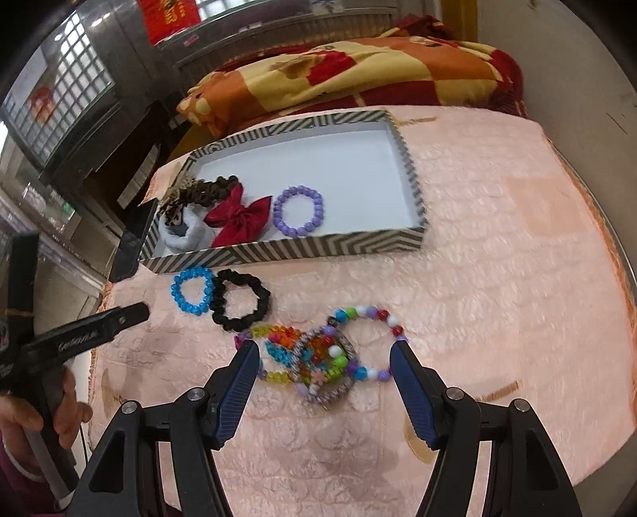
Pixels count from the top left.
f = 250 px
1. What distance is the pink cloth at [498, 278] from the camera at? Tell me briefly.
The pink cloth at [498, 278] sits 0.189 metres from the camera.
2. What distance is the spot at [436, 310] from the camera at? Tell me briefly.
The spot at [436, 310] sits 0.191 metres from the camera.
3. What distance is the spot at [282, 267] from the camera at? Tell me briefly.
The spot at [282, 267] sits 0.237 metres from the camera.
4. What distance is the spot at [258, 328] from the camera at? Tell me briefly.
The spot at [258, 328] sits 0.210 metres from the camera.
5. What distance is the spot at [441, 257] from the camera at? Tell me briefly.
The spot at [441, 257] sits 0.211 metres from the camera.
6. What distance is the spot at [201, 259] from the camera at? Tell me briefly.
The spot at [201, 259] sits 0.239 metres from the camera.
